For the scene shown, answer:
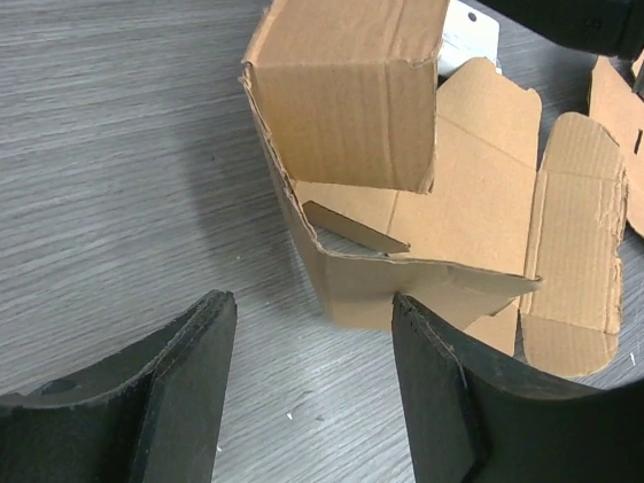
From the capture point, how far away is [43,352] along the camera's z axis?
0.18 meters

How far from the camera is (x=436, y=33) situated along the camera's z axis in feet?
0.39

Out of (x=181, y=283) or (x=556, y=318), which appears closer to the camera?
(x=181, y=283)

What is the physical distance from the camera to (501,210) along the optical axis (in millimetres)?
279

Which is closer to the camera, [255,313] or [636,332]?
[255,313]

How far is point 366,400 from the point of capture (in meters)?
0.23

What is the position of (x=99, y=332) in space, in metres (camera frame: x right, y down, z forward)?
(-0.093, 0.038, 0.186)

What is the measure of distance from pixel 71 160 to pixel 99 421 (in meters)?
0.17

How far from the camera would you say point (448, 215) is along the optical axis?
10.43 inches

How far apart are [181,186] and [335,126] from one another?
10.3 centimetres

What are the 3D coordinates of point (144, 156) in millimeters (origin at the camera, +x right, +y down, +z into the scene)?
(-83, -40, 210)

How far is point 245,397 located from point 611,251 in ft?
0.75

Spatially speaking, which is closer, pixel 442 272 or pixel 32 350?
pixel 442 272

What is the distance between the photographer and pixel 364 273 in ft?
0.47

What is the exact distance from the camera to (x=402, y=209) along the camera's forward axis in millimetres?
254

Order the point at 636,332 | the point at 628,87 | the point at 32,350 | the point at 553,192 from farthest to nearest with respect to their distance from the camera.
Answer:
1. the point at 628,87
2. the point at 636,332
3. the point at 553,192
4. the point at 32,350

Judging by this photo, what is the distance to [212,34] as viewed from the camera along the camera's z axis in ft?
0.79

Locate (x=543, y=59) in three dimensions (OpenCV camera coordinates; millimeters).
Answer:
(171, -141, 348)

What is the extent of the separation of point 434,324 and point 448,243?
0.514 feet

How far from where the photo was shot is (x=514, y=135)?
298mm

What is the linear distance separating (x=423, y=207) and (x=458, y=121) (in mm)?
66

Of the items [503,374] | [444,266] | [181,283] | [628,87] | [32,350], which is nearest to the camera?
[503,374]

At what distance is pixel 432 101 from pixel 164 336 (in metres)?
0.09
